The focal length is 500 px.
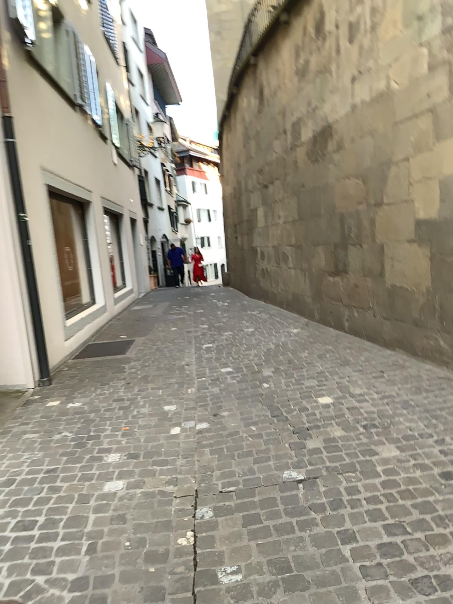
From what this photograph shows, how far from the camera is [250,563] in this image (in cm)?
192

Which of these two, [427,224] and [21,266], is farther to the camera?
[21,266]

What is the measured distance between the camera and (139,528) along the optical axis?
2.24 m

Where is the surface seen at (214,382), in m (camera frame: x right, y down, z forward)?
(-0.09, 0.73, 4.24)

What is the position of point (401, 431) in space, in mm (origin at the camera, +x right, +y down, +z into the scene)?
(983, 764, 2818)

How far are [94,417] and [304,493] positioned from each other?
185 centimetres

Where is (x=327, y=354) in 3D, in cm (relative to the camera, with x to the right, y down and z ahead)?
(92, 53, 452)

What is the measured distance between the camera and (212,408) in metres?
3.64

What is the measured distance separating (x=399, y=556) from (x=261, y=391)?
6.61 feet

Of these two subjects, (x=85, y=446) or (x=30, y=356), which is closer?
(x=85, y=446)

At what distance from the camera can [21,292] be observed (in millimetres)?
4621

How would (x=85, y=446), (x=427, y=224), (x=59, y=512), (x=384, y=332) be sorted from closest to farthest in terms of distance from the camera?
(x=59, y=512), (x=85, y=446), (x=427, y=224), (x=384, y=332)

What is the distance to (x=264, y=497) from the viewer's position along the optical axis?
2.36 meters

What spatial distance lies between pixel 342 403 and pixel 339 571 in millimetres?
1580

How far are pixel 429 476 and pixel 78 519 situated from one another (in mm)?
1648

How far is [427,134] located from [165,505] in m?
3.20

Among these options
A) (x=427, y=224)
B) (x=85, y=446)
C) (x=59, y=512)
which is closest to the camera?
(x=59, y=512)

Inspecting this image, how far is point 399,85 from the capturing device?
161 inches

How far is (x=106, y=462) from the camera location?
9.52 feet

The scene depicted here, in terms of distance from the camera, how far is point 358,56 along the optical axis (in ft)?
15.6

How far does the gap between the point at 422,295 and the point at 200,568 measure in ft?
9.49

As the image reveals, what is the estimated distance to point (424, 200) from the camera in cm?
391

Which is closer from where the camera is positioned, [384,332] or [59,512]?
[59,512]
